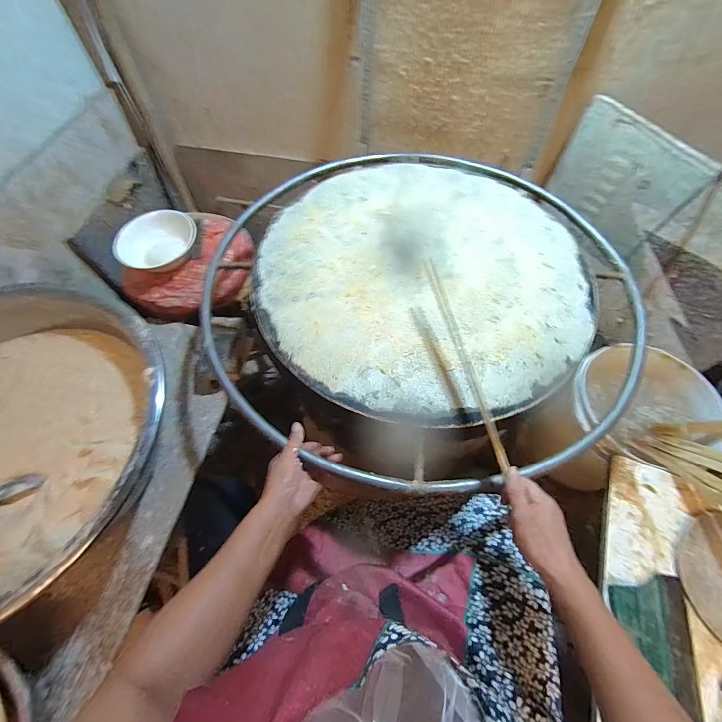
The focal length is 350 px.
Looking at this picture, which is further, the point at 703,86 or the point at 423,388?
the point at 703,86

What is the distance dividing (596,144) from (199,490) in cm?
118.1

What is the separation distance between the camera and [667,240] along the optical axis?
30.80 inches

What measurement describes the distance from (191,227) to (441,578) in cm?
91.6

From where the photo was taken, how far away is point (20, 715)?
475 millimetres

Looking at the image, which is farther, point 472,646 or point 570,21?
point 570,21

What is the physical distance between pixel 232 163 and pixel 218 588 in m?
1.230

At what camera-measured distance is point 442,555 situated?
57.2 centimetres

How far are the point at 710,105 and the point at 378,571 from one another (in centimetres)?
119.8

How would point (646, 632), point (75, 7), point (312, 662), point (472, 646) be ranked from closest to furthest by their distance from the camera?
point (312, 662)
point (472, 646)
point (646, 632)
point (75, 7)

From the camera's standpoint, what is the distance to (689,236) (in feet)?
2.479

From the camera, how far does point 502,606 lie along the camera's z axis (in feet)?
1.591

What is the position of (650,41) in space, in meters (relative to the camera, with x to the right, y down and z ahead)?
(0.593, -0.654, 0.719)

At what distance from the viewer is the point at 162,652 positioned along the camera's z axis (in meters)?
0.321

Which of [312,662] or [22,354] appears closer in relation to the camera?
[312,662]

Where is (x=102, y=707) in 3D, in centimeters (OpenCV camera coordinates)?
(-21.2, 28.4, 28.8)

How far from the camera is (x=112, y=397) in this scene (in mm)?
681

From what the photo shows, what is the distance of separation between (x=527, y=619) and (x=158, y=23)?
1.450m

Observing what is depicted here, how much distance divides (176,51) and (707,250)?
1.353m

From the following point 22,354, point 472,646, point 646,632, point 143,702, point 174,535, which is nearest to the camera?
point 143,702

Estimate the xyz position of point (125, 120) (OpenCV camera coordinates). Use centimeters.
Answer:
(-67.3, -68.6, 100.2)

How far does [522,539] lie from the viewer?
402mm

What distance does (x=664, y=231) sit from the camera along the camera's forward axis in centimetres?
77.8
